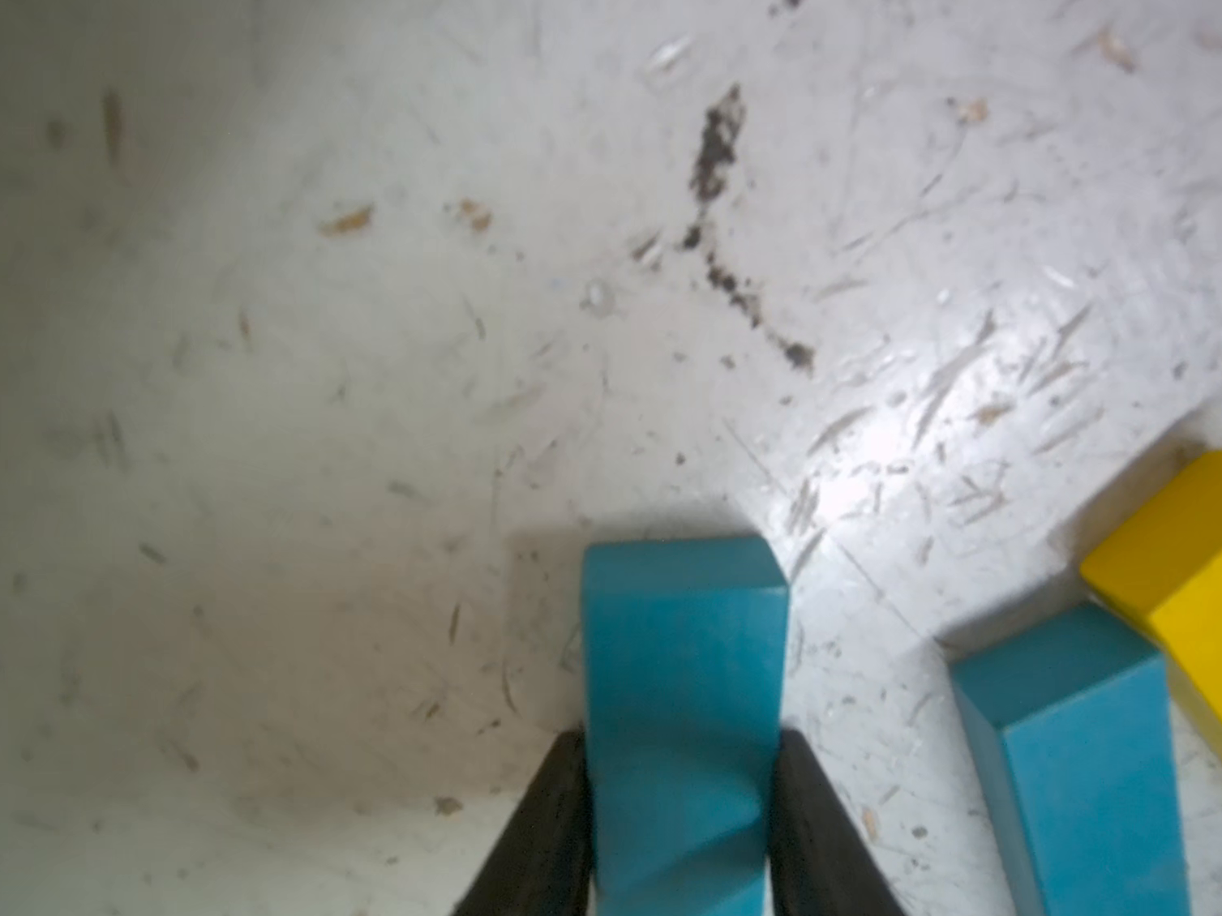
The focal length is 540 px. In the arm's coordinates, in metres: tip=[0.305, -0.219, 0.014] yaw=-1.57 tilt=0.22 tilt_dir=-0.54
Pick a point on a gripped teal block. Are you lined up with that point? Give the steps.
Gripped teal block: pixel (684, 683)
Spot straight below the gripper: (681, 757)
Error right in the image: about -0.001 m
Error up in the image: about 0.022 m
Image right, in the arm's axes = (cos(yaw), sin(yaw)) = (cos(-1.57), sin(-1.57)) = (0.001, -1.000)
Image up, in the arm's axes = (-sin(yaw), cos(yaw)) = (1.000, 0.001)
Move = error right * image right + error up * image up = -0.001 * (0.001, -1.000) + 0.022 * (1.000, 0.001) = (0.022, 0.001) m
New position = tip + move = (0.305, -0.219) + (0.022, 0.001) = (0.327, -0.218) m
Distance to move = sqrt(0.022^2 + 0.001^2) = 0.022 m
Lined up (within 0.02 m)? 0.022 >= 0.02, so no
